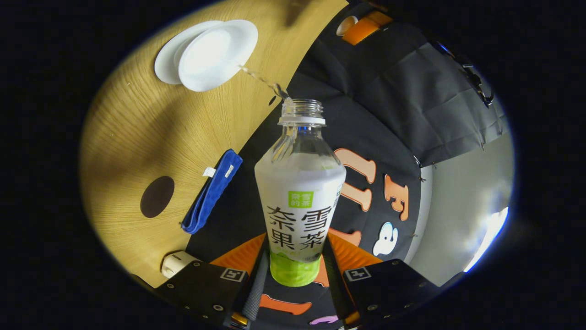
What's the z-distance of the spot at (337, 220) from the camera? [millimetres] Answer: About 570mm from the camera.
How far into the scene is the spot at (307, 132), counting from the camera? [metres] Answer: 0.084m from the camera.
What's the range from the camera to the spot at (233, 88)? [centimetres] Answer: 25.1cm.
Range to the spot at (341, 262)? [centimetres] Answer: The depth is 7.6cm.
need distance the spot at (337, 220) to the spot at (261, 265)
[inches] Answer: I'd say 22.0in.
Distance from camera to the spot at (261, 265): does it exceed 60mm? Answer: yes
